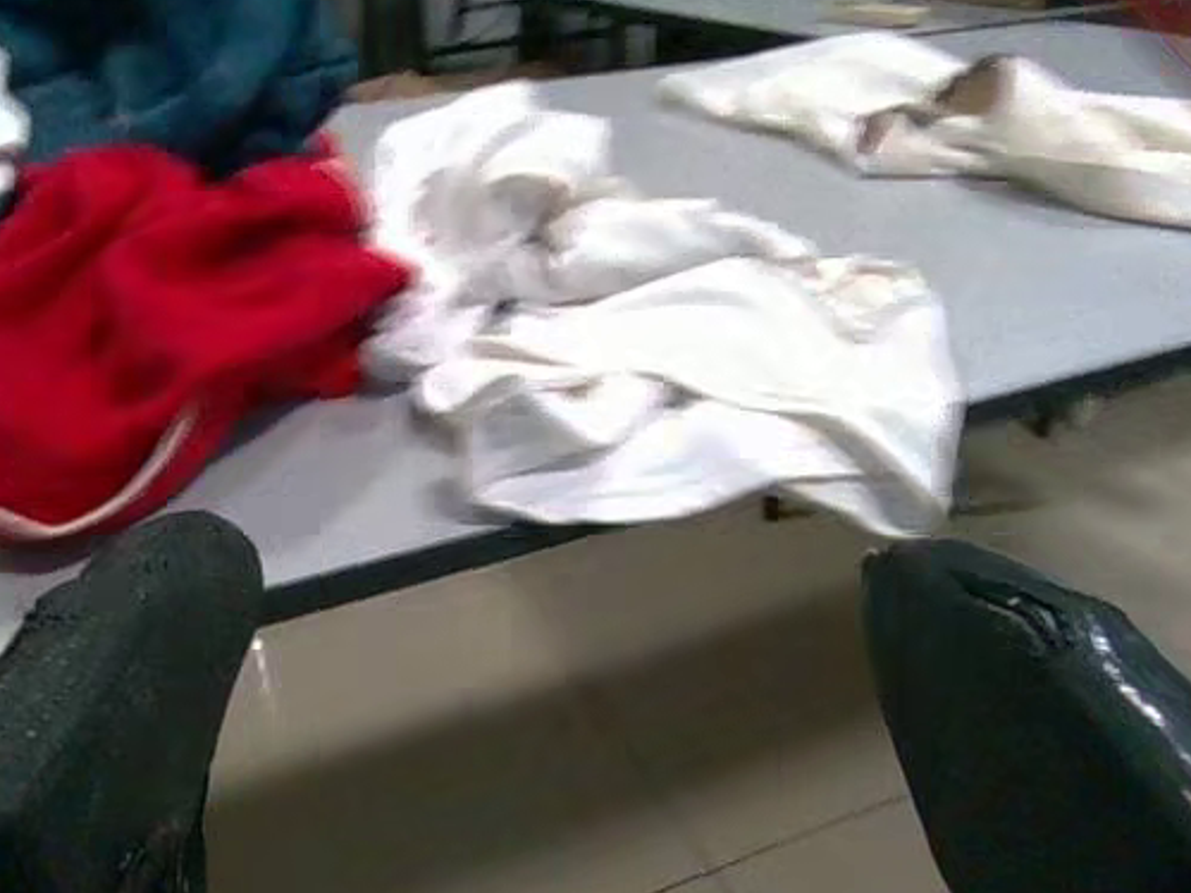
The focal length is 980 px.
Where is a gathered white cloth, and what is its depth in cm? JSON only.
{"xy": [628, 354], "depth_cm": 41.0}
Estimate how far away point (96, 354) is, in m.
0.365
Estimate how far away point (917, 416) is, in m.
0.382
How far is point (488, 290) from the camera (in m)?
0.479
